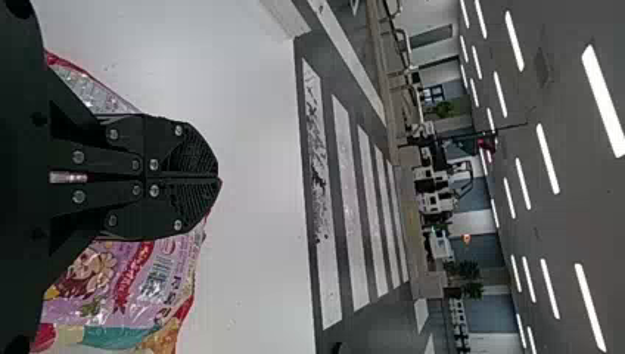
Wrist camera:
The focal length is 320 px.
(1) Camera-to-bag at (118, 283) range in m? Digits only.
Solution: 0.21
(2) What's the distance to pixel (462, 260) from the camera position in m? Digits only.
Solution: 13.86
